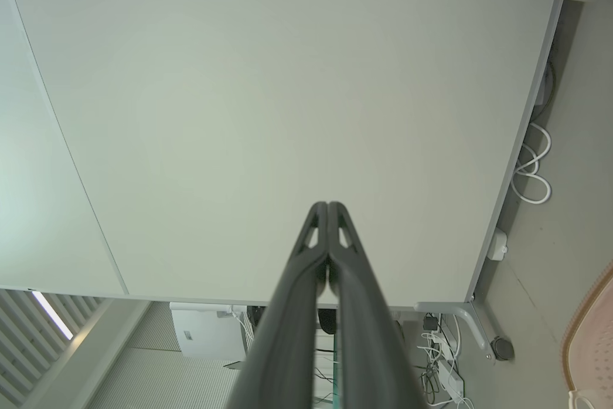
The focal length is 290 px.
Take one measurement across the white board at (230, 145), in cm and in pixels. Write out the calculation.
True size ~ 114.7 cm
Opposite edges: (69, 145), (513, 145)
Size in the image = 513 - 69 = 444 px
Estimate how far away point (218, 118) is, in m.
0.70
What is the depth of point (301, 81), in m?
0.65
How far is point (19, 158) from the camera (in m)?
0.76
